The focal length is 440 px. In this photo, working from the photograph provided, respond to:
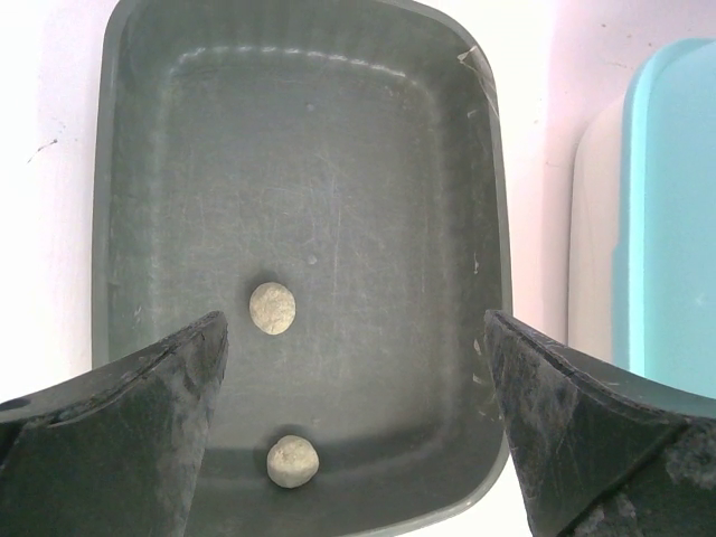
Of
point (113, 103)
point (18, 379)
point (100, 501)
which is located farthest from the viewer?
point (18, 379)

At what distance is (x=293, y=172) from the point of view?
1.077 feet

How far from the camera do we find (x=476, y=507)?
34.6 centimetres

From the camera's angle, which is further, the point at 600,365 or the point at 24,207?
the point at 24,207

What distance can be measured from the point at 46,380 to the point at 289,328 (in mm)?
157

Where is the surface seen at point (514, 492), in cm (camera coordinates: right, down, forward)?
(12.6, 18.4, 35.6)

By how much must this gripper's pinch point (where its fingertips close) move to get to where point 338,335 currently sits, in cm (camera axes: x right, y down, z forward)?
(-1.5, 3.1, 17.7)

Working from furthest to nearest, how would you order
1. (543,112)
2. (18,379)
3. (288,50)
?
(543,112) > (288,50) > (18,379)

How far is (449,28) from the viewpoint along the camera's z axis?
307 millimetres

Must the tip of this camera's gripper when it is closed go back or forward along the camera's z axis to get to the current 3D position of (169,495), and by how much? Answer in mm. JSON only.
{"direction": "back", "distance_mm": 44}

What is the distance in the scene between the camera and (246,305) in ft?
1.019

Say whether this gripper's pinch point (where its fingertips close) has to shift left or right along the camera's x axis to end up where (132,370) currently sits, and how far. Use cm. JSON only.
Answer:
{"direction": "left", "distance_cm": 4.8}

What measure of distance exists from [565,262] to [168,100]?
350mm

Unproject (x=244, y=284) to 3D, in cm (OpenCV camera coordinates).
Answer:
(-8.4, 1.1, 31.1)

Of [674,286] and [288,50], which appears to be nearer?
[674,286]

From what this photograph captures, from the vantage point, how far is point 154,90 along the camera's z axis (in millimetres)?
296

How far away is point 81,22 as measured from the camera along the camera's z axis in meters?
0.299

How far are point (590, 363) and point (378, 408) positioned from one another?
25.1 cm

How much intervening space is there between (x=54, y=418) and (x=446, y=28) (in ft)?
1.075

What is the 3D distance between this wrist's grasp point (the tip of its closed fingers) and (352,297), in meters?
0.183

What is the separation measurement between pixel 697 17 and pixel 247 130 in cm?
49.5

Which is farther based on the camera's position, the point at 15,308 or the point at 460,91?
the point at 460,91

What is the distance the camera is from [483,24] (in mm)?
388

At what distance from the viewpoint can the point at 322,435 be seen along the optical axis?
0.316m

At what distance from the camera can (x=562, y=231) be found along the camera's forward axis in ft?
1.287

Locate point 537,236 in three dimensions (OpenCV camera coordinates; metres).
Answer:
(0.156, -0.029, 0.385)

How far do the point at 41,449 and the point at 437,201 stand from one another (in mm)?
323
